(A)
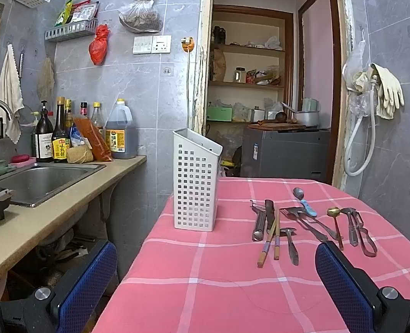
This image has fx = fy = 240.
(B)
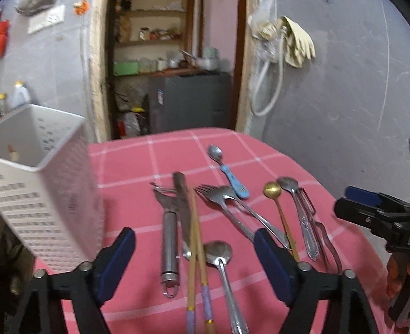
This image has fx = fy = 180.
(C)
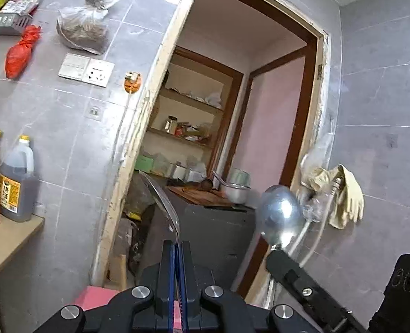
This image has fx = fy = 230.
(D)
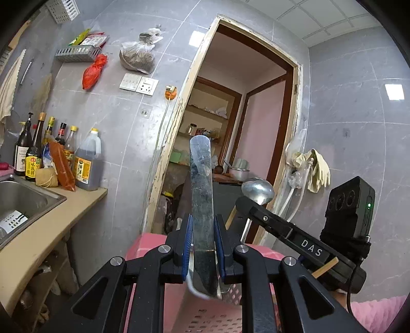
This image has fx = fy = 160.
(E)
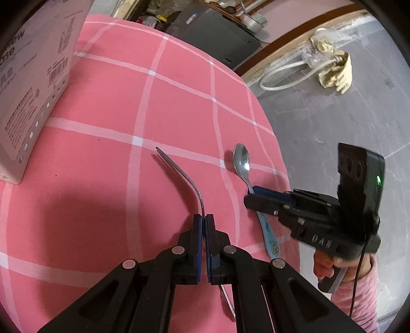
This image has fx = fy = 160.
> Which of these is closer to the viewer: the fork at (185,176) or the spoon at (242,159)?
the fork
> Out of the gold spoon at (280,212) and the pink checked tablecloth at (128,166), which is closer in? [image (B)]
the gold spoon
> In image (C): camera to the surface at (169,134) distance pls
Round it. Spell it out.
two hundred six centimetres
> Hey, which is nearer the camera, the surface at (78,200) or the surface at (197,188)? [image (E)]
the surface at (78,200)
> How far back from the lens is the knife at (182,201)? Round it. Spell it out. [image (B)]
twenty-five centimetres
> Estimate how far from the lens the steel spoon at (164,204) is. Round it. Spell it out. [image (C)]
thirteen centimetres
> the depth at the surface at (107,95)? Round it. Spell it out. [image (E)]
twelve centimetres
